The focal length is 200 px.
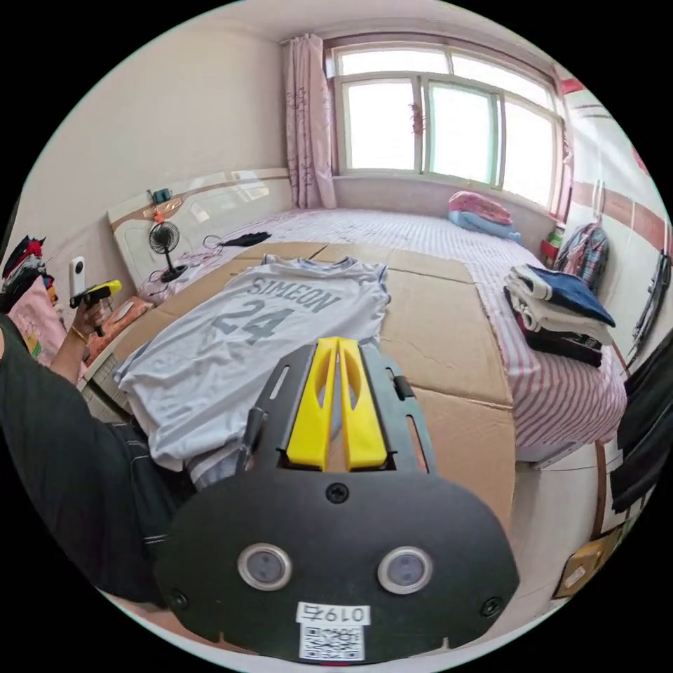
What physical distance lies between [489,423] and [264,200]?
2.299 metres

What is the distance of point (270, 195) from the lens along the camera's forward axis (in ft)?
5.429

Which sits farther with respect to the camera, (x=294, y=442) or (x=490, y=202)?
(x=490, y=202)

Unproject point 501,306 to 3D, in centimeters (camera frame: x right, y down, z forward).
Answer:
(52.2, -12.0, 50.1)

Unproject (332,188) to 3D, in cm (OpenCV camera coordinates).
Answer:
(-7.5, -174.8, 182.8)

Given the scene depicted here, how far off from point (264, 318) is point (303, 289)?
144 millimetres

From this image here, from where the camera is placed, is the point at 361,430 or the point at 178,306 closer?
the point at 361,430

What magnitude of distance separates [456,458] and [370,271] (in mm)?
548

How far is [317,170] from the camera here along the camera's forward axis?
167.3 cm

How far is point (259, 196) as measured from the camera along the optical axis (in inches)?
60.46

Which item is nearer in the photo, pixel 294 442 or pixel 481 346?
pixel 294 442

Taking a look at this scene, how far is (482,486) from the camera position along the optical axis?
6.95 inches

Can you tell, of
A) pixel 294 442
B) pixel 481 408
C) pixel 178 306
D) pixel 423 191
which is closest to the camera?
pixel 294 442

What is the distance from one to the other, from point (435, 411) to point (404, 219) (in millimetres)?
1728

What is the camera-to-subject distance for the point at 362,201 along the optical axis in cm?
186.8

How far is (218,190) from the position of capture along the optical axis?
1134mm

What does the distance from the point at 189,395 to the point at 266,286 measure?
373mm

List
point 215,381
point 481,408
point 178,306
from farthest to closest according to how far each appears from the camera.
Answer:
point 178,306 > point 215,381 > point 481,408

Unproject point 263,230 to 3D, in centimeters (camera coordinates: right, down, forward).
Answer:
(-59.7, -88.7, 133.8)

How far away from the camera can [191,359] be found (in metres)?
0.358

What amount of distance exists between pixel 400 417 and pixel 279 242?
44.53 inches

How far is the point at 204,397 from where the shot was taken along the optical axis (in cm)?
29.6

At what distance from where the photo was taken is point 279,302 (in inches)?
19.28
